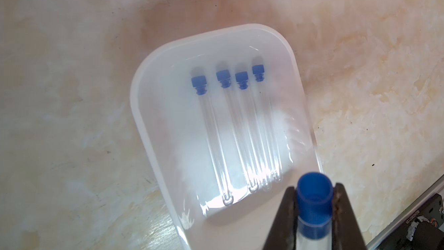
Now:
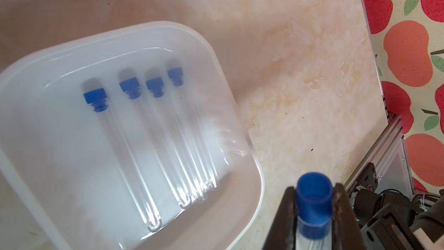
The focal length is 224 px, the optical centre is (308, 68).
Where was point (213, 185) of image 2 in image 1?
[277, 177]
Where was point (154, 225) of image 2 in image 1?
[227, 199]
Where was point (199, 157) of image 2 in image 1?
[268, 148]
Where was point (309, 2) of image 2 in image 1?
[387, 10]
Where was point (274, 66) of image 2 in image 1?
[344, 73]
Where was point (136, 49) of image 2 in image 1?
[232, 45]
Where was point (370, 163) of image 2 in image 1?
[437, 194]
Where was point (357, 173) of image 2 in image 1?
[421, 202]
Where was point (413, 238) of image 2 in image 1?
moved
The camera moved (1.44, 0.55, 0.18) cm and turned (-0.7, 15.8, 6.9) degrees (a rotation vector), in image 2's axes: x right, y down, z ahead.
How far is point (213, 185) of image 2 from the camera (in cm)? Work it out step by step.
Same point in image 1: (277, 177)
Lens distortion: small, but non-square pixels can throw off triangulation
Estimated depth ≈ 30.5 cm
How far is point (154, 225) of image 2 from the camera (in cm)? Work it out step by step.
Same point in image 1: (227, 199)
Lens distortion: small, but non-square pixels can throw off triangulation
Estimated depth ≈ 25.8 cm
